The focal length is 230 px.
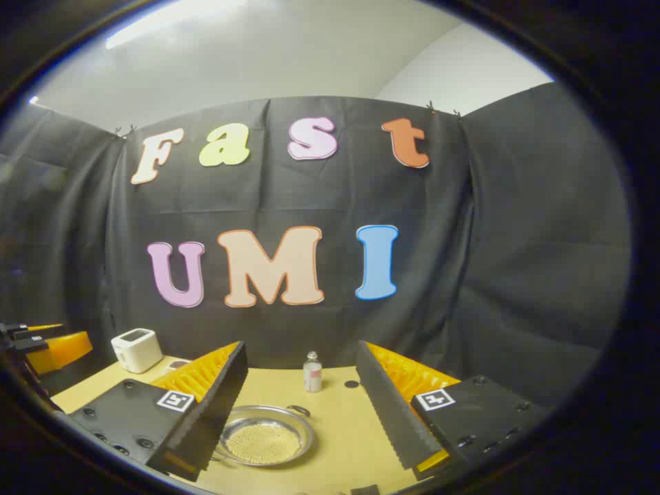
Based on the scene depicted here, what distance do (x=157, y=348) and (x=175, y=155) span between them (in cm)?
100.4

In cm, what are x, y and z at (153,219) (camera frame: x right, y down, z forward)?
(-74.3, -14.4, 71.0)

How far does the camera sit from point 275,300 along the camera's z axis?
2.567ft

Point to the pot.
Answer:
[266,434]

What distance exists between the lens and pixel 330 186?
80.9 centimetres

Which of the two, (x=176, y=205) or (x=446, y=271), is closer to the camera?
(x=176, y=205)

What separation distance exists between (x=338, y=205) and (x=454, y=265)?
584 mm

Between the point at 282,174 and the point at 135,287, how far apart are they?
876 mm

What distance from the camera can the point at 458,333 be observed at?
793 millimetres

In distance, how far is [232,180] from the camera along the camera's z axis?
757 millimetres

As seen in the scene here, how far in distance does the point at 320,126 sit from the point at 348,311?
876mm

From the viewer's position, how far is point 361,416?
1.576 feet

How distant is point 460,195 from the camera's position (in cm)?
84.4

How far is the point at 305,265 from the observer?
0.795 metres

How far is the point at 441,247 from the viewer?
32.75 inches

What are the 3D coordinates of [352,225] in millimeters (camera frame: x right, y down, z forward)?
(85, -95, 818)
